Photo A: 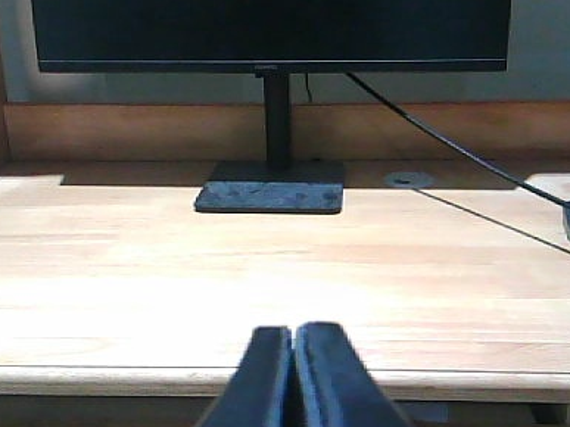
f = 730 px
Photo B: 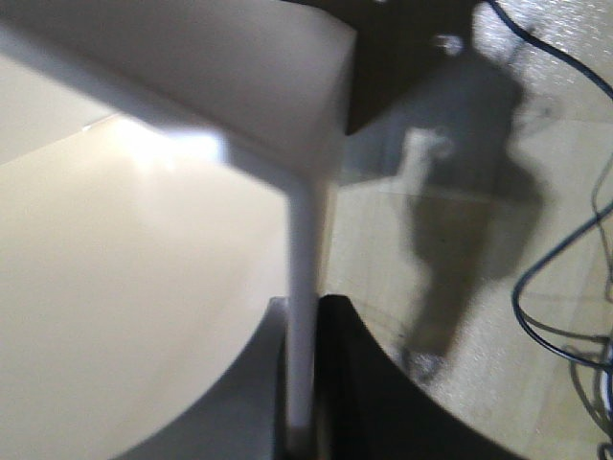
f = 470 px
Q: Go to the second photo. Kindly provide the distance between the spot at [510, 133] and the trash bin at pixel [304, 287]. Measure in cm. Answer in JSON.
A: {"result_cm": 57.0}
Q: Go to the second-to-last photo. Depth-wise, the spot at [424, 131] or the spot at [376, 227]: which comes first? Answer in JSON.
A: {"result": "spot at [376, 227]"}
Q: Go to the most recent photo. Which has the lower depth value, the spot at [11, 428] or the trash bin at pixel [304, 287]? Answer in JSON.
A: {"result": "trash bin at pixel [304, 287]"}
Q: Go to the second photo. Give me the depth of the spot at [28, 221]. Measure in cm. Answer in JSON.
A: {"result_cm": 34.0}
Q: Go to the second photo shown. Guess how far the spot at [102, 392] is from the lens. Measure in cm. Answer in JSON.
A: {"result_cm": 22.9}
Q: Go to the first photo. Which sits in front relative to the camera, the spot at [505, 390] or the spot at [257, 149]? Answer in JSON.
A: {"result": "spot at [505, 390]"}
